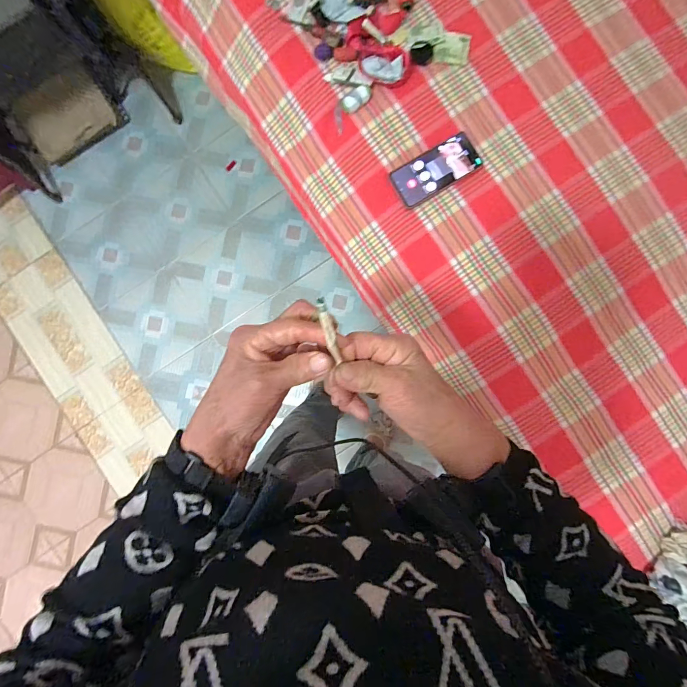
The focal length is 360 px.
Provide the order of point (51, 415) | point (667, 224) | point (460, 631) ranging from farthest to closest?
1. point (51, 415)
2. point (667, 224)
3. point (460, 631)

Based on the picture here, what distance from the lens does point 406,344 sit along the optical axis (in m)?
0.303

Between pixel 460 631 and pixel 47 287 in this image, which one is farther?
pixel 47 287

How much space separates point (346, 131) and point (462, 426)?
61.4 cm

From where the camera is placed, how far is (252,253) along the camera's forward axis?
133.6 centimetres

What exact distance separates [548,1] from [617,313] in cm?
60.0

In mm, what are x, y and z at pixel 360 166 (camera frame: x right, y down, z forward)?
(32, -334, 678)

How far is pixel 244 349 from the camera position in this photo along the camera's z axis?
28.9cm

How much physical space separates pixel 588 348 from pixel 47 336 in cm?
169.6

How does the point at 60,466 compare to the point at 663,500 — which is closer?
the point at 663,500

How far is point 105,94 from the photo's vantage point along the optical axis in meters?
1.301

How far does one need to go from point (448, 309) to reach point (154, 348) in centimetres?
111.9

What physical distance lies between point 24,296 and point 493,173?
162.7 cm

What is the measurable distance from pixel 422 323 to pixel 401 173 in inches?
11.01

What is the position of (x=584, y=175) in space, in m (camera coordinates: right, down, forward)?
(0.455, -0.317, 0.679)

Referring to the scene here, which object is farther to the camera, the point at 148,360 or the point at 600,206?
the point at 148,360

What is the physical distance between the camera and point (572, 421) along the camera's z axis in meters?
0.671

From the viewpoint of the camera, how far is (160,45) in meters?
1.216

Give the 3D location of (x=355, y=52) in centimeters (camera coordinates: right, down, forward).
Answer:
(2.1, -53.3, 65.8)

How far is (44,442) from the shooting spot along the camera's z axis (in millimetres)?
1335

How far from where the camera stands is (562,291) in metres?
0.662

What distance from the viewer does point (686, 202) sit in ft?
2.183

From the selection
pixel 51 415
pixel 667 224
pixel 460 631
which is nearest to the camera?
pixel 460 631
